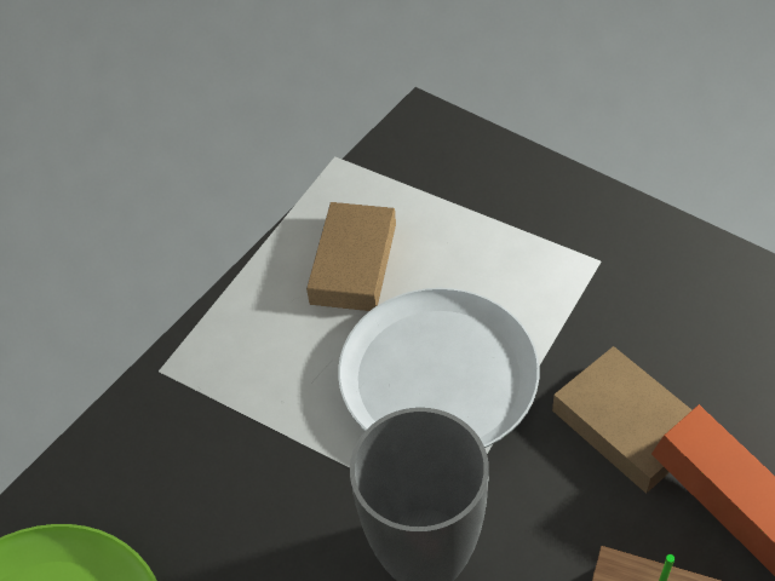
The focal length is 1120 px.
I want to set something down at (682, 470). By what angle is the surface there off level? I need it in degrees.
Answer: 90 degrees
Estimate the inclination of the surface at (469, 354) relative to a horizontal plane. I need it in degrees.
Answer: 0 degrees
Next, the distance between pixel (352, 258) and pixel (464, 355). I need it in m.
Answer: 0.141 meters
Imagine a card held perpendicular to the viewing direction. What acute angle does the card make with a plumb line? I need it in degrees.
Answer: 53 degrees
